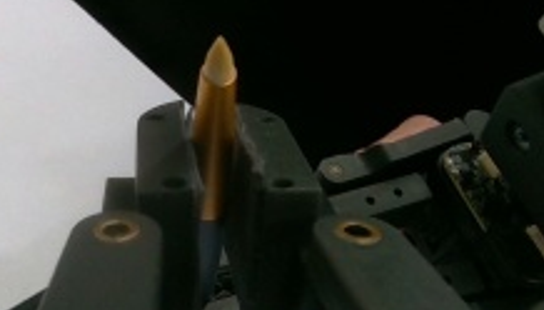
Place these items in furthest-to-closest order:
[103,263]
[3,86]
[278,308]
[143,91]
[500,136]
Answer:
[143,91] → [3,86] → [500,136] → [278,308] → [103,263]

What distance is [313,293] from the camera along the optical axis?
80 millimetres

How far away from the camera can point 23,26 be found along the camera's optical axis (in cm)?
40.9

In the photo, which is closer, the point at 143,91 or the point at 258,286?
the point at 258,286

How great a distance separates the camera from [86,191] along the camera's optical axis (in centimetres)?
30.4

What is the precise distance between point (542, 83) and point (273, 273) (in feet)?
0.371

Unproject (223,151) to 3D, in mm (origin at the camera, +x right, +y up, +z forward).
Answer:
(-9, 1, 102)

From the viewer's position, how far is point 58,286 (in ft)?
0.201

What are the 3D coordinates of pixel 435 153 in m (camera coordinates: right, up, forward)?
(0.052, 0.000, 0.188)

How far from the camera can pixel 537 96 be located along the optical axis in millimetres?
165

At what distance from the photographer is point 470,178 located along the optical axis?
0.180m

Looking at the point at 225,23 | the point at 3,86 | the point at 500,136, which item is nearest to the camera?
the point at 500,136

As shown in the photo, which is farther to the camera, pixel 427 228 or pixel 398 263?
pixel 427 228

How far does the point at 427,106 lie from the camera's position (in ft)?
3.773

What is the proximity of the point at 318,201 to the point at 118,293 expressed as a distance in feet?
0.115

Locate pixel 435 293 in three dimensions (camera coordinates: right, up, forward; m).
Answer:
(0.019, -0.017, 0.068)

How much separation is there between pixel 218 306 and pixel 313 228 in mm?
67

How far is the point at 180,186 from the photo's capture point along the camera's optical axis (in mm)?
86

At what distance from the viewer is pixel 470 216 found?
0.567 ft

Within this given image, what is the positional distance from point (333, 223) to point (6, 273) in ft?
0.625

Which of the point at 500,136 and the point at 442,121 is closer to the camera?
the point at 500,136

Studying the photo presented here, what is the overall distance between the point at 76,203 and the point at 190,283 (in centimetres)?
22.4
